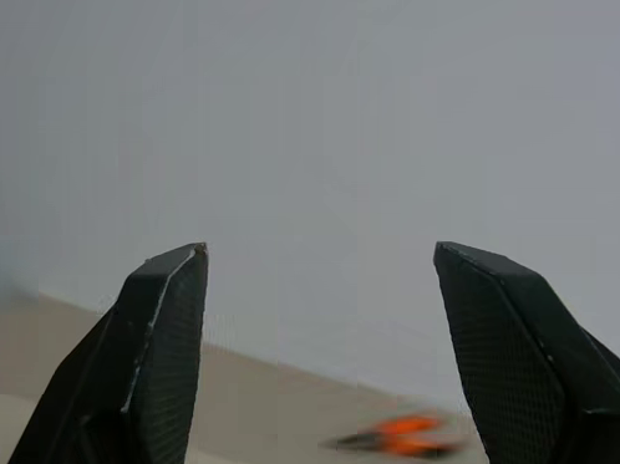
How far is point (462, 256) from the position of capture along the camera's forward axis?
93 mm

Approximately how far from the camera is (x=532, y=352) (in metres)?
0.068

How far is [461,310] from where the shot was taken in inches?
3.74

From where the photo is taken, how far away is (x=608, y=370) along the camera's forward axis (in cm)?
6.4

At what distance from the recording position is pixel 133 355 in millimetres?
62

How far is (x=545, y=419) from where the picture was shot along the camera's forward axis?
0.216 feet

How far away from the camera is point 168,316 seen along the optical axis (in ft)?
0.240

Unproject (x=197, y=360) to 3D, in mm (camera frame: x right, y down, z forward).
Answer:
(-21, 23, 89)

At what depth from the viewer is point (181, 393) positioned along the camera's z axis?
77 millimetres

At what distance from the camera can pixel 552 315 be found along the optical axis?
0.232ft

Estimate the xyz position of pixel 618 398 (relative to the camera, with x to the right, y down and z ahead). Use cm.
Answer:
(3.7, 2.0, 6.2)
